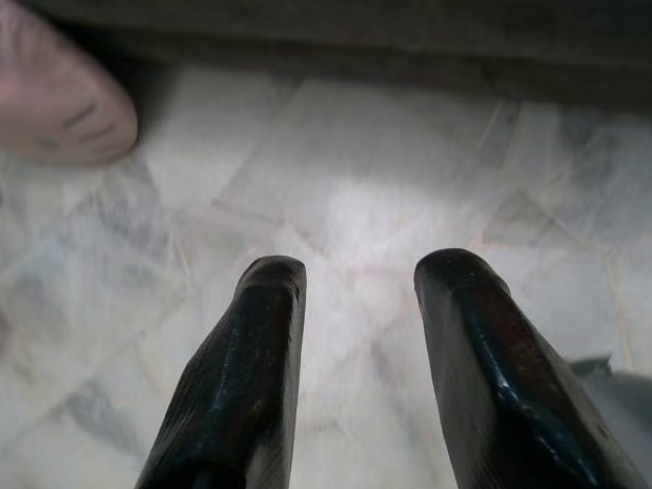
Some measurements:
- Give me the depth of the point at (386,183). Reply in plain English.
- Estimated at 71.2 cm.
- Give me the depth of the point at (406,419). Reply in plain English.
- Estimated at 64.6 cm.
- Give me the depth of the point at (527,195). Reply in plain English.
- Estimated at 64.6 cm.
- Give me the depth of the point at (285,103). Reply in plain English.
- Estimated at 80.7 cm.
